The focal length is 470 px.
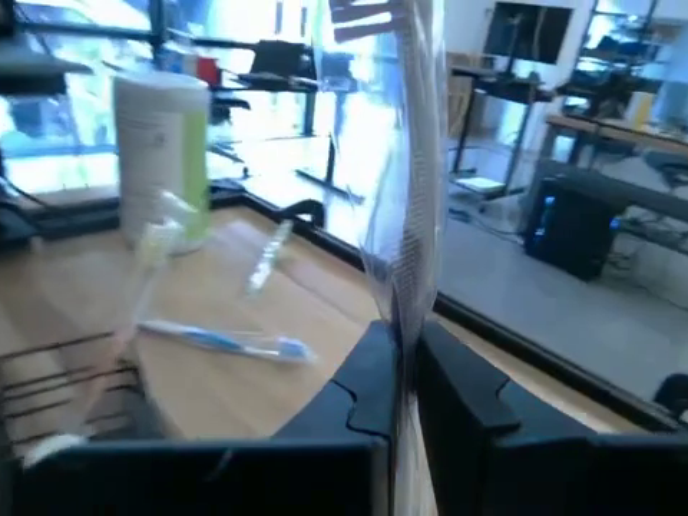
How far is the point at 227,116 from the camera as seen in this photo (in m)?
3.65

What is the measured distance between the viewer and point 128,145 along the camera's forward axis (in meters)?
0.55

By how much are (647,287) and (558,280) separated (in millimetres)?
623

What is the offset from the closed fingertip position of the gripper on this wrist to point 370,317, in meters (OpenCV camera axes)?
(0.016, 0.052, 0.436)

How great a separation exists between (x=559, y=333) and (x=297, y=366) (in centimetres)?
220.7

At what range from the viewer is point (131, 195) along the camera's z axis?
579mm

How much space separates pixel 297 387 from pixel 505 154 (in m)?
3.77

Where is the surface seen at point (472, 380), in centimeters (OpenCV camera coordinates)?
(2.0, 1.9, 7.3)

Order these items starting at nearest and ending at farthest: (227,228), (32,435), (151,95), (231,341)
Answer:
(32,435) < (231,341) < (151,95) < (227,228)

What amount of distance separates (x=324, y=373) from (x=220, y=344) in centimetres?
10.6

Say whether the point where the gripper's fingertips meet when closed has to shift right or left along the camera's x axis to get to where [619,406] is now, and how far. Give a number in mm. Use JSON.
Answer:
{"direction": "right", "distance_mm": 257}

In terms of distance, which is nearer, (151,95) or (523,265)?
(151,95)

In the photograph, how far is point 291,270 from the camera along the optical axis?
0.62 m

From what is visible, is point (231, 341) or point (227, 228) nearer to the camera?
point (231, 341)

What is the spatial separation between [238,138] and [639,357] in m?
3.27

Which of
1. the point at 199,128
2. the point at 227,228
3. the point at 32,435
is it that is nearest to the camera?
the point at 32,435

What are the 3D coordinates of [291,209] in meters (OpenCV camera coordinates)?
(-0.082, -0.076, 0.738)

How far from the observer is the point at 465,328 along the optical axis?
1.757ft

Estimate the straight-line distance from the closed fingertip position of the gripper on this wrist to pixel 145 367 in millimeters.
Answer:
377

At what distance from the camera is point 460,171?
13.260 feet

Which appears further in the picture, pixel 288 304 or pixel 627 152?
pixel 627 152

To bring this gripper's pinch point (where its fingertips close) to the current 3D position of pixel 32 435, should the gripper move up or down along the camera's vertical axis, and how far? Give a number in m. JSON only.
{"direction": "down", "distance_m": 0.109}

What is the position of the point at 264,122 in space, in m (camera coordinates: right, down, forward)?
(-0.676, -1.162, 3.995)

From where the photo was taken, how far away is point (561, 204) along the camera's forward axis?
9.751 ft

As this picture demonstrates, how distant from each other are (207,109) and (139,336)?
0.931ft

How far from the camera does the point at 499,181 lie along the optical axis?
3867mm

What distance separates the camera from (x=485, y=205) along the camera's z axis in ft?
12.21
